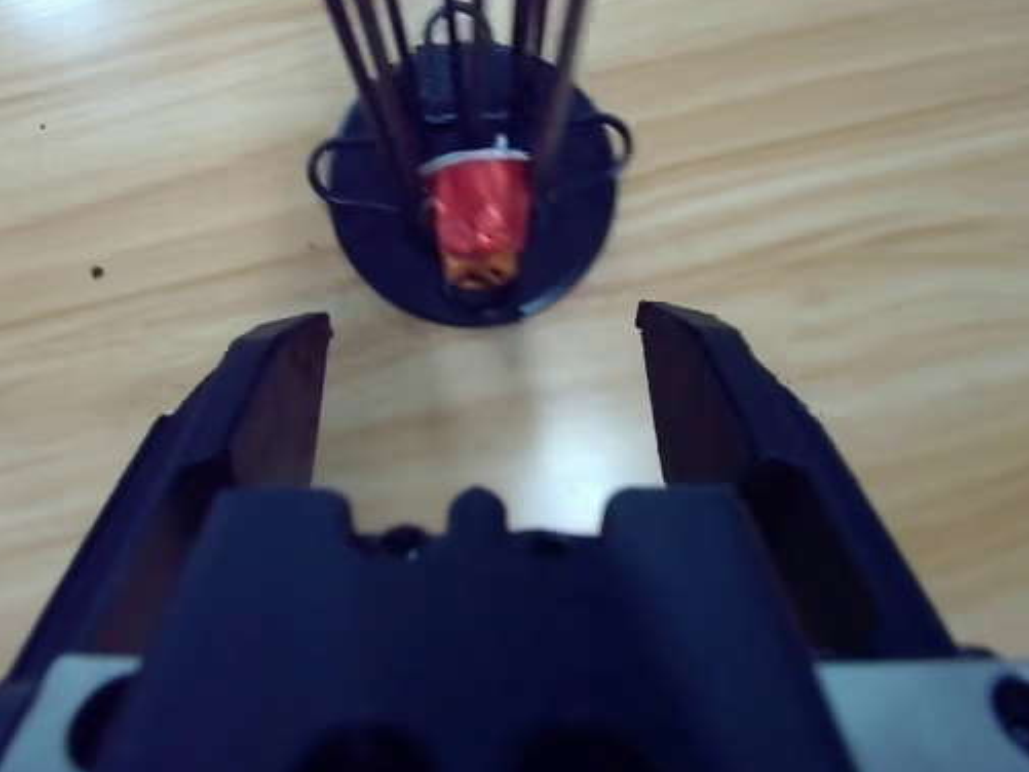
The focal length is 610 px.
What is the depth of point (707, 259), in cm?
23.3
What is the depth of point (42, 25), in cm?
24.4
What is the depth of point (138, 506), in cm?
7.1
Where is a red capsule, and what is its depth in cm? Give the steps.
Position in the image: (479, 216)
Edges: (432, 225), (531, 206)
Size in the image = √((531 - 432)² + (225 - 206)²) = 101 px
Physical size ≈ 3.1 cm
Depth = focal length · physical size / size in the image = 610 · 3.1 / 101 = 18.7 cm
